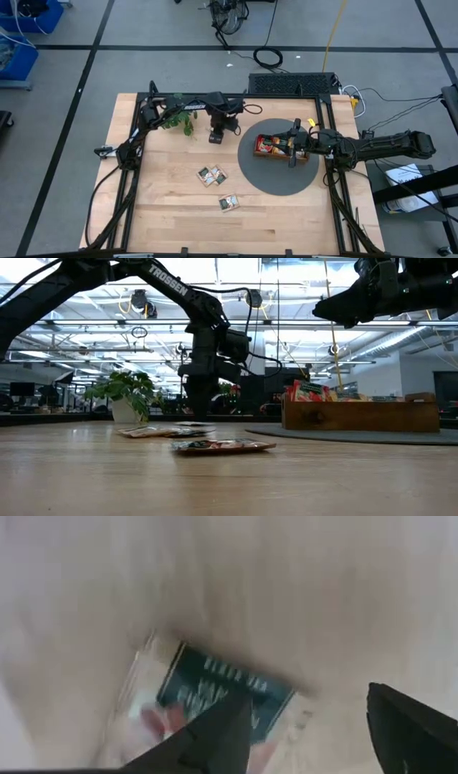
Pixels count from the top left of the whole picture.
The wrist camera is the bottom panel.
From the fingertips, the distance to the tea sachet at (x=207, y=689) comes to 3 cm.
